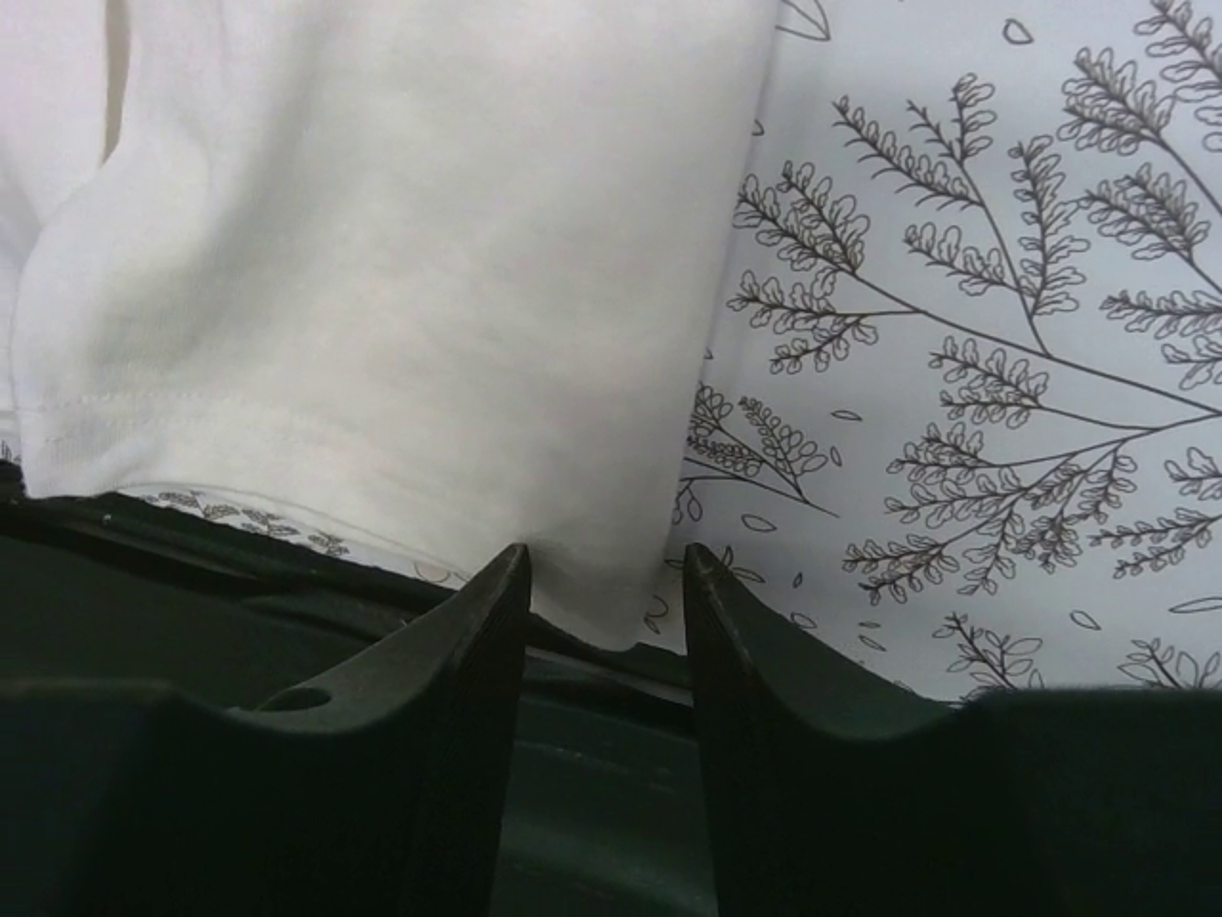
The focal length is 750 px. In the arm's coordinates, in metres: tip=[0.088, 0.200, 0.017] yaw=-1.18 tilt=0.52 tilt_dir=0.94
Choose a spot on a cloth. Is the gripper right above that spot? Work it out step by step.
Cloth: pixel (379, 276)
Where the gripper would land: (605, 562)
Gap right in the picture ~ -0.043 m
Gap up in the picture ~ 0.054 m
Picture right, in the arm's axes = (cos(yaw), sin(yaw)) = (cos(-1.18), sin(-1.18)) = (0.381, -0.925)
Picture up, in the arm's axes = (-sin(yaw), cos(yaw)) = (0.925, 0.381)
Move = gap right * picture right + gap up * picture up = -0.043 * (0.381, -0.925) + 0.054 * (0.925, 0.381) = (0.034, 0.060) m
New position = tip + move = (0.088, 0.200) + (0.034, 0.060) = (0.122, 0.260) m
Length of the move = sqrt(0.034**2 + 0.060**2) = 0.069 m
Lined up (within 0.02 m)? 0.069 >= 0.02, so no
